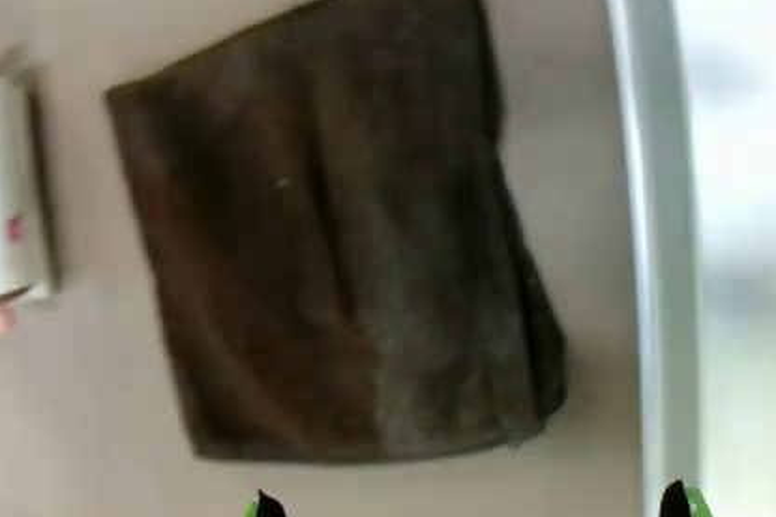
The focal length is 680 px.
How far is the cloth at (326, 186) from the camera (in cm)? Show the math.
Physical span: about 17.1 cm
Edges: (284, 12), (394, 462)
Span in the image = sqrt((394 - 284)^2 + (462 - 12)^2) = 463 px
Distance from the camera = focal length * physical span / span in the image = 680 * 17.1 / 463 = 25.1 cm
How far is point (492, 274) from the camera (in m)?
0.22
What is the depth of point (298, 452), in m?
0.27
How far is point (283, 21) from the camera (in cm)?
22.6
